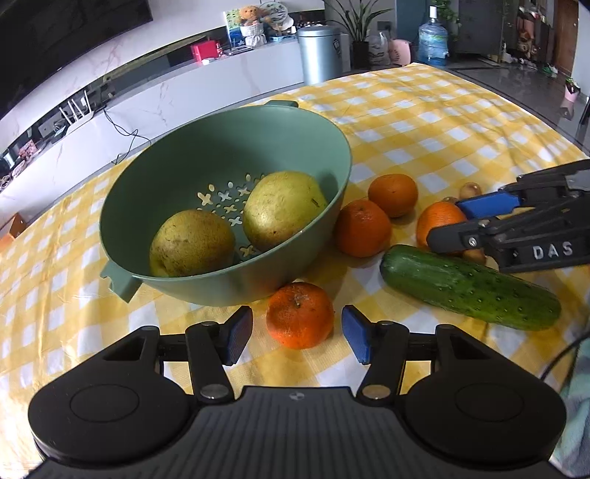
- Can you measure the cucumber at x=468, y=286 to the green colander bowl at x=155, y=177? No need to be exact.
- 28 cm.
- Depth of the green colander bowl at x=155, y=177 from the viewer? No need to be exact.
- 24 cm.
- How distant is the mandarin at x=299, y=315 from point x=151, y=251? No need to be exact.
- 11 cm.
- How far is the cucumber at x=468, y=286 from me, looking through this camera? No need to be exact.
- 15 cm.
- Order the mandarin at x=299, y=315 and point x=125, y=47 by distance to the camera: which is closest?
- The mandarin at x=299, y=315.
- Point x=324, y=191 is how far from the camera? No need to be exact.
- 23 cm.
